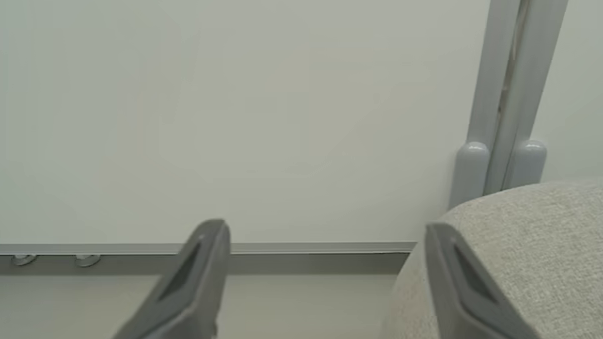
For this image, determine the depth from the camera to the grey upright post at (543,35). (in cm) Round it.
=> From the lens, the grey upright post at (543,35) is about 53 cm away.
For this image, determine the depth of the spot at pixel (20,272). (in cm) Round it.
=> From the lens, the spot at pixel (20,272) is about 76 cm away.
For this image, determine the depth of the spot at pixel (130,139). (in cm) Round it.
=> From the lens, the spot at pixel (130,139) is about 60 cm away.
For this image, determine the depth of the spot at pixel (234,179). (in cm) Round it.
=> From the lens, the spot at pixel (234,179) is about 63 cm away.
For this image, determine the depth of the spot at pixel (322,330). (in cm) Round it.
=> From the lens, the spot at pixel (322,330) is about 64 cm away.
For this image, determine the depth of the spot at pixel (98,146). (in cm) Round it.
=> From the lens, the spot at pixel (98,146) is about 61 cm away.
